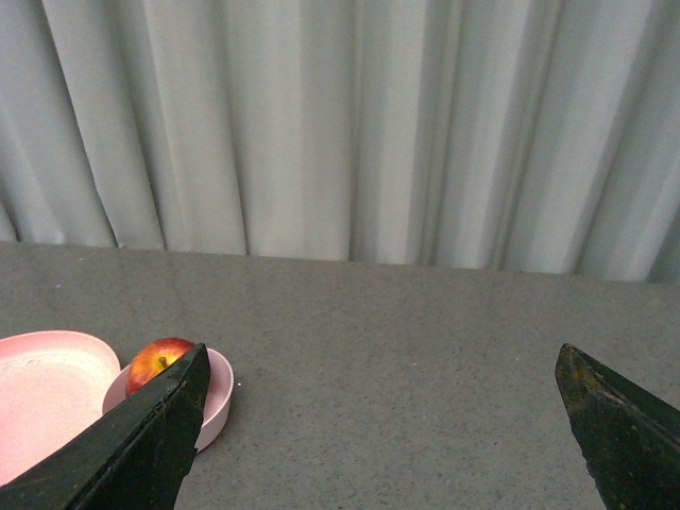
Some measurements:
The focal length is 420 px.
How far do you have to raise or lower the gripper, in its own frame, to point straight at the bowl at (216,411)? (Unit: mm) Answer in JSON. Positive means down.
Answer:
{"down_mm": 241}
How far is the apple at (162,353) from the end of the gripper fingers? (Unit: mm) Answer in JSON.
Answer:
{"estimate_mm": 331}
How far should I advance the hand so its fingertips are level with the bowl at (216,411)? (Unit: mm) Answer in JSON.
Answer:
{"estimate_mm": 186}
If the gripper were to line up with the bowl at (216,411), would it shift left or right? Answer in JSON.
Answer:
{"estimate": "left"}
